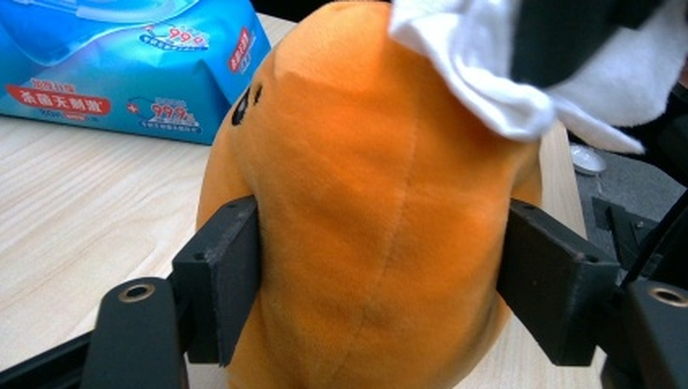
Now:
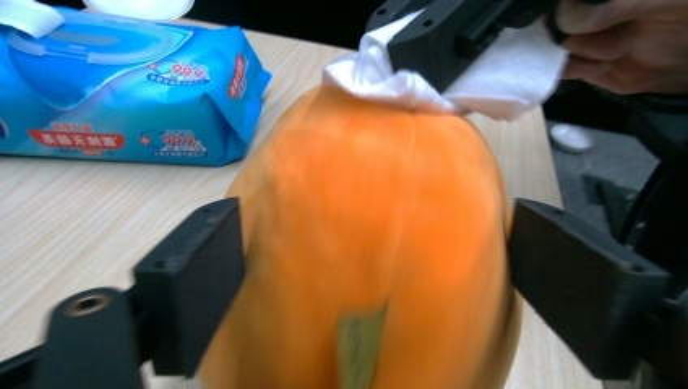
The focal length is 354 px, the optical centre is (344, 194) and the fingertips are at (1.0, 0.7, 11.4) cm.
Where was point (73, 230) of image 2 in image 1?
[42, 198]
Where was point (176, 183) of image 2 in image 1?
[162, 159]
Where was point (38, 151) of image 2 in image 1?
[16, 110]
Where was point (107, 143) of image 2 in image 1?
[92, 108]
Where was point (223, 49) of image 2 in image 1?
[227, 19]
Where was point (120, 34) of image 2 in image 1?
out of view
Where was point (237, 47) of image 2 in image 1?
[244, 20]
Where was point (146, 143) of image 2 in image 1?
[134, 111]
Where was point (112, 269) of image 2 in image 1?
[77, 244]
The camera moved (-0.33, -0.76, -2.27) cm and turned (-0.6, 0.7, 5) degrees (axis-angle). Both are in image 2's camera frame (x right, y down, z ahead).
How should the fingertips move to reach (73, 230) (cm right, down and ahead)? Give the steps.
In image 1: (42, 198)
Lens distortion: small
With the camera's turn undone = (42, 198) rotated by (0.6, -0.7, -5) degrees = (36, 221)
Disparity in x = 36 - 73 = -37 px
Pixels from centre = 36 - 344 = -308 px
Depth = (focal length * move right - pixels from centre * move ahead) / disparity = (354 * (-0.33) - (-308) * (-2.27)) / (-37) = (-116.82 - 699.16) / (-37) = -815.98 / (-37) = 22.1 cm
Right of the camera ≈ -17.1 cm
Down from the camera ≈ 2.3 cm
Offset = (right, down, depth) - fingertips = (-17.1, 2.3, 22.1) - (1.0, 0.7, 11.4) = (-18.1, 1.6, 10.7) cm
Between the fingers? no
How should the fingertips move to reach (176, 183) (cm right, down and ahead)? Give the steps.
In image 1: (162, 159)
Lens distortion: small
With the camera's turn undone = (162, 159) rotated by (0.6, -0.7, -5) degrees = (154, 171)
Disparity in x = 154 - 176 = -22 px
Pixels from centre = 154 - 344 = -190 px
Depth = (focal length * move right - pixels from centre * move ahead) / disparity = (354 * (-0.33) - (-190) * (-2.27)) / (-22) = (-116.82 - 431.3) / (-22) = -548.12 / (-22) = 24.9 cm
Right of the camera = (x - centre x) * depth / focal length = (176 - 344) * 24.9 / 354 = -11.8 cm
Down from the camera = (y - centre y) * depth / focal length = (183 - 194) * 24.9 / 354 = -0.8 cm
Offset = (right, down, depth) - fingertips = (-11.8, -0.8, 24.9) - (1.0, 0.7, 11.4) = (-12.8, -1.5, 13.5) cm
Between the fingers? no
